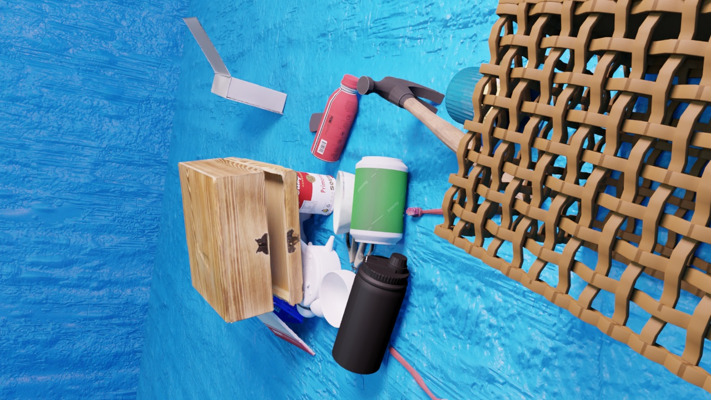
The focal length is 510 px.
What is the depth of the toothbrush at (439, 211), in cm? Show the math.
Edges: (405, 212), (501, 211)
Real size parallel to the image plane ~ 14.2 cm
Apparent size = sqrt((501 - 405)**2 + (212 - 211)**2) = 96 px
Depth = focal length * real size / apparent size = 510 * 14.2 / 96 = 75.4 cm
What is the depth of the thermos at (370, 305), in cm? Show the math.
Edges: (393, 252), (355, 373)
Real size parallel to the image plane ~ 20.8 cm
Apparent size = sqrt((393 - 355)**2 + (373 - 252)**2) = 127 px
Depth = focal length * real size / apparent size = 510 * 20.8 / 127 = 83.5 cm
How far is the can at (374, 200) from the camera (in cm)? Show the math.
Edges: (383, 156), (374, 244)
Real size parallel to the image plane ~ 14.7 cm
Apparent size = sqrt((383 - 374)**2 + (244 - 156)**2) = 88 px
Depth = focal length * real size / apparent size = 510 * 14.7 / 88 = 85.2 cm
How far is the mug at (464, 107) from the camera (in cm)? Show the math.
Edges: (447, 85), (529, 118)
Real size parallel to the image plane ~ 11.2 cm
Apparent size = sqrt((529 - 447)**2 + (118 - 85)**2) = 88 px
Depth = focal length * real size / apparent size = 510 * 11.2 / 88 = 64.9 cm
